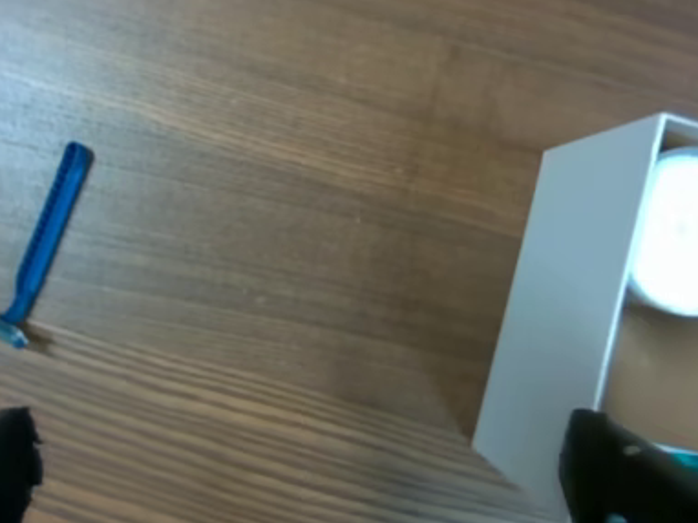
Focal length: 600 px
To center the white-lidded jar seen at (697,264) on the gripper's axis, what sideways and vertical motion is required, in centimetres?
It's 19 cm right and 7 cm down in the gripper's frame.
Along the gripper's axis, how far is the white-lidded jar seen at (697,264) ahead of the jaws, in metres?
Still 0.17 m.
